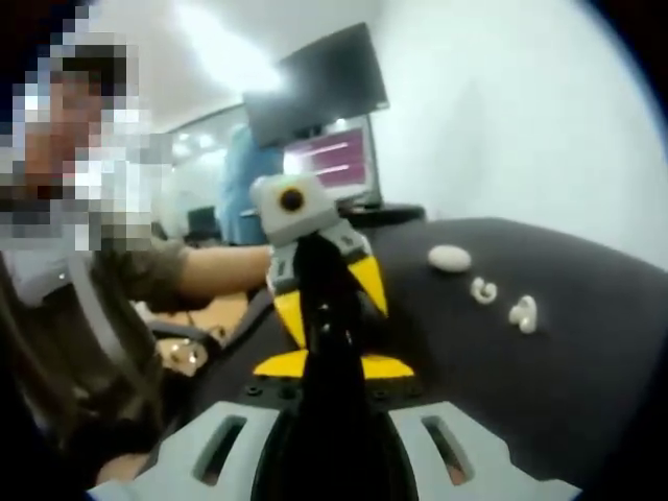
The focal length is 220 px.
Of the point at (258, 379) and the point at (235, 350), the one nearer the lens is the point at (258, 379).
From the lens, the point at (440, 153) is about 96.7 centimeters away.
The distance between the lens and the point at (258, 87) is 74.3 centimeters.
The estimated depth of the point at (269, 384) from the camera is 7.1 centimeters.
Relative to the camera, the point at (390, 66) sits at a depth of 116.1 centimeters.
